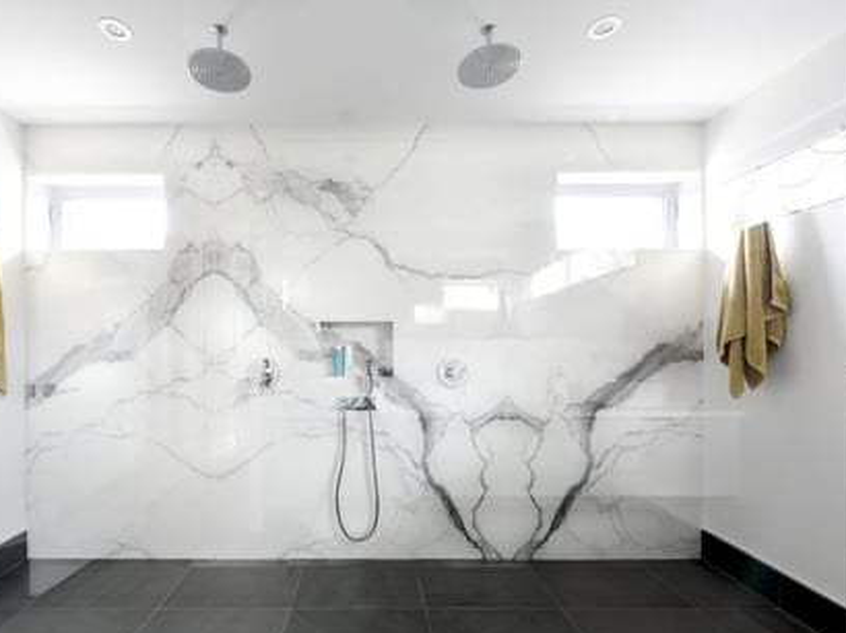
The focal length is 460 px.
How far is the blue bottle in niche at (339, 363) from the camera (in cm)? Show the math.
Edge pixels: (339, 344), (338, 377)
Real size ≈ 14.5 cm
Size in the image = √((339 - 338)² + (377 - 344)²) = 33 px
Depth = focal length · real size / size in the image = 460 · 14.5 / 33 = 202.1 cm
